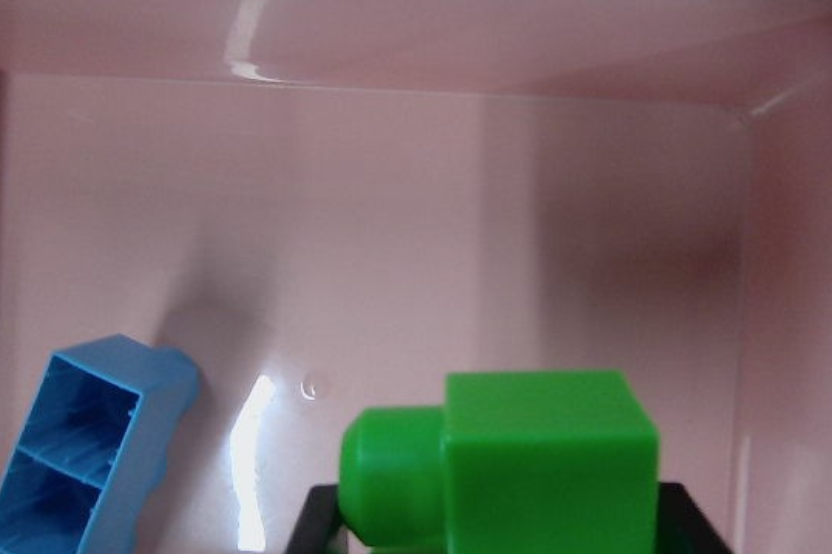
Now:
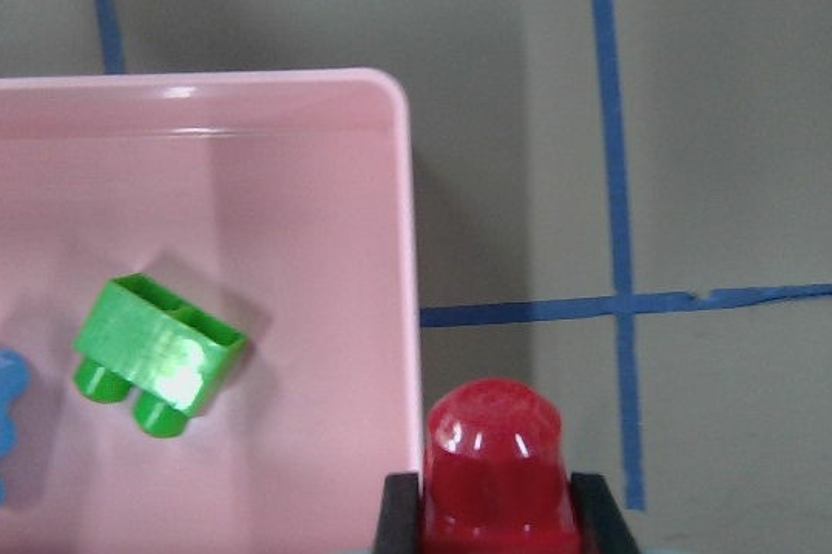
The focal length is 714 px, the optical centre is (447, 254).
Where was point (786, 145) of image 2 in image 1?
out of view
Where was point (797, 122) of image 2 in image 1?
out of view
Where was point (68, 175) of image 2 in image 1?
[285, 129]
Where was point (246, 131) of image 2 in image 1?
[528, 94]
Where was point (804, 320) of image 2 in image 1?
out of view
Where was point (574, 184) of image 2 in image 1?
out of view
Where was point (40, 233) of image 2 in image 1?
[237, 201]
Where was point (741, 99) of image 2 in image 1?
out of view
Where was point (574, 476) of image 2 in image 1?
on the gripper
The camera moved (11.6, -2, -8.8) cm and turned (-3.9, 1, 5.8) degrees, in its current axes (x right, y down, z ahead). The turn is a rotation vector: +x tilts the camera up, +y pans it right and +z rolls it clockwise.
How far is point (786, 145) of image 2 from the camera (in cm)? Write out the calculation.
Same point in image 1: out of view, so can't triangulate
Depth ≈ 34.1 cm
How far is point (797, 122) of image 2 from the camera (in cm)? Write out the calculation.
Same point in image 1: out of view, so can't triangulate
Depth ≈ 34.0 cm
